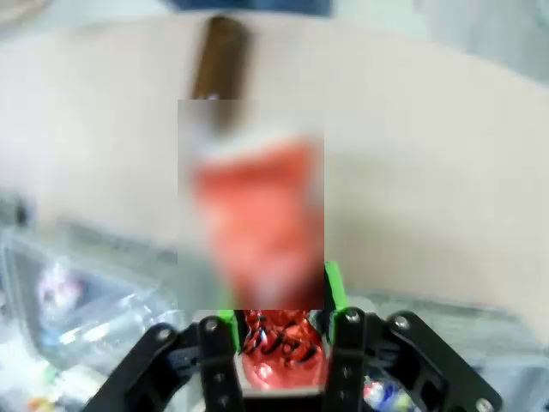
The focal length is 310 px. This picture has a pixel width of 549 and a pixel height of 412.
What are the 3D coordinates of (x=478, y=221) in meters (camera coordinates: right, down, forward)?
(0.205, 0.006, 0.260)

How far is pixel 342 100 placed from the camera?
0.29 meters

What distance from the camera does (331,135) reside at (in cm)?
30.1

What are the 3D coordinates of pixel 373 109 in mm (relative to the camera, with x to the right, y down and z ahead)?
(103, -104, 285)

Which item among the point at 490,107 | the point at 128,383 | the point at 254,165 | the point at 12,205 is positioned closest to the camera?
the point at 128,383

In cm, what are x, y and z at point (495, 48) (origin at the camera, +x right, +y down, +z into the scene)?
(73.7, -54.2, 71.6)

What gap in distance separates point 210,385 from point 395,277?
9.92 inches

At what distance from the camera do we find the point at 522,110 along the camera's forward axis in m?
0.24

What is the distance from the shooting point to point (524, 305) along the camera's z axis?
0.24 meters

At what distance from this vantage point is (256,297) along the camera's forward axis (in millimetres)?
125

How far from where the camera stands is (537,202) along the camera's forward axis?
0.23 metres

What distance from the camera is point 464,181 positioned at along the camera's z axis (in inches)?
10.45

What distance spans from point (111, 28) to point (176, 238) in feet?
0.85

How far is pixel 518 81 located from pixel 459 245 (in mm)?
197

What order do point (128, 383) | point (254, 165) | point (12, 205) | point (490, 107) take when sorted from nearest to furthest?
point (128, 383) < point (254, 165) < point (490, 107) < point (12, 205)

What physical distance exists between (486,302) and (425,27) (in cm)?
92.1

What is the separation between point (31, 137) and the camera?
1.150 feet

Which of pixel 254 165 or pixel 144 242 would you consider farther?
pixel 144 242

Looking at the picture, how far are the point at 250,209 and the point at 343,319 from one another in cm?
5.5

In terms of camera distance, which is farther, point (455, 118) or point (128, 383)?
point (455, 118)

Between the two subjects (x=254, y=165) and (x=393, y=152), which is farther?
(x=393, y=152)

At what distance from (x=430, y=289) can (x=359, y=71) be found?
0.23 meters

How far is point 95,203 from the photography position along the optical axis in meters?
0.33
